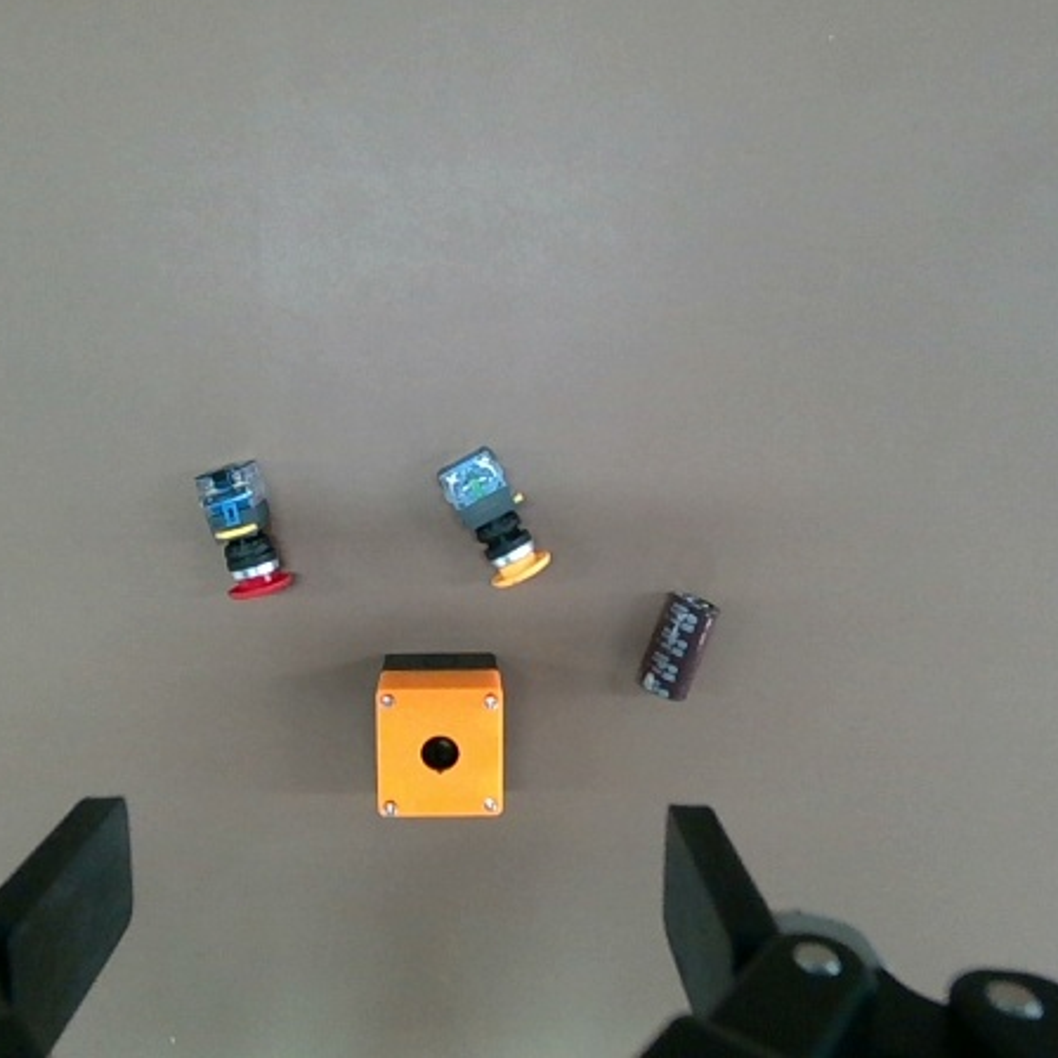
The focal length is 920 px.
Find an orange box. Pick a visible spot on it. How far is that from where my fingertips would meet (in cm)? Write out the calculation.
Where the fingertips would meet: at (406, 827), depth ≈ 16.4 cm
Orange box: at (438, 697), depth ≈ 52.0 cm
Forward = object depth - fingertip depth = 52.0 - 16.4 = 35.6 cm
Right of the fingertips ≈ -0.5 cm
Down from the fingertips ≈ 5.6 cm
Distance = √(forward² + right² + down²) = √(35.6² + (-0.5)² + 5.6²) = 36.0 cm
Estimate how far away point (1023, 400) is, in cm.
55.8
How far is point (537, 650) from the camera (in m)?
0.579
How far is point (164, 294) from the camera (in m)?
0.536
